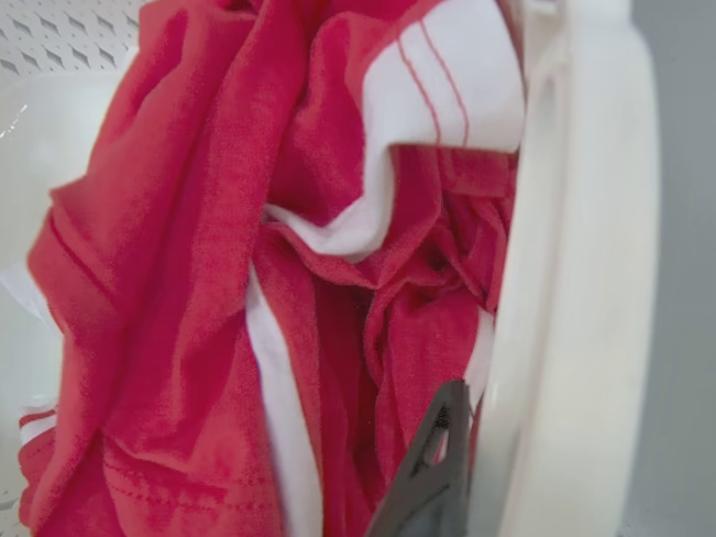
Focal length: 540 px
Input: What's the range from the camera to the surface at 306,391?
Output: The depth is 13.7 cm.
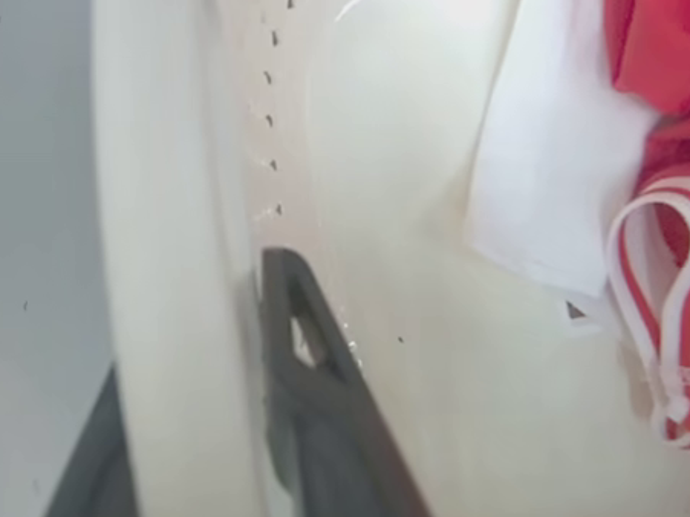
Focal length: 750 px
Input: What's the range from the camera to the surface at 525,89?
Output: The depth is 21.4 cm.
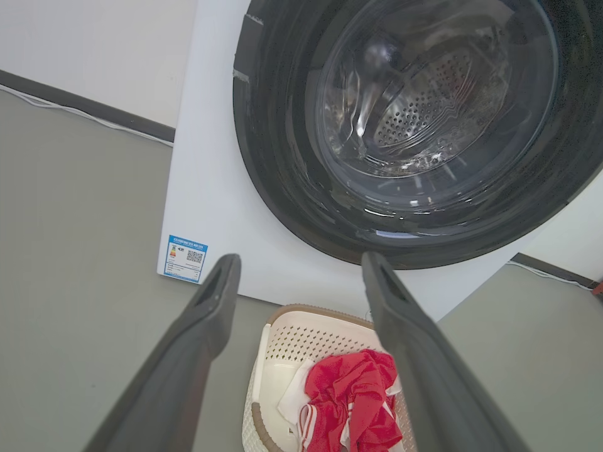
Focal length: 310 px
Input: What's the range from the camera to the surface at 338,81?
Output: The depth is 41.6 cm.
